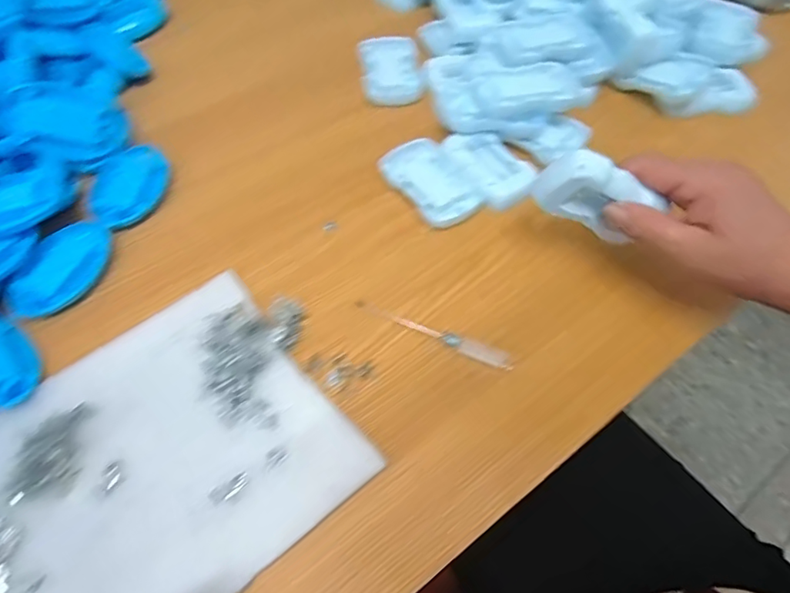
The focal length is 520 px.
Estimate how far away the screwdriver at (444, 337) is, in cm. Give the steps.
Edges: (358, 306), (511, 364)
Physical size across the line of sight ≈ 11.7 cm
Size in the image = √((511 - 358)² + (364 - 306)²) = 164 px
Depth = focal length · physical size / size in the image = 520 · 11.7 / 164 = 37.1 cm
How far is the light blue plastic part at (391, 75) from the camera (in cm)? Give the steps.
Edges: (391, 36), (391, 106)
Physical size across the line of sight ≈ 7.0 cm
Size in the image = 106 - 36 = 70 px
Depth = focal length · physical size / size in the image = 520 · 7.0 / 70 = 52.0 cm
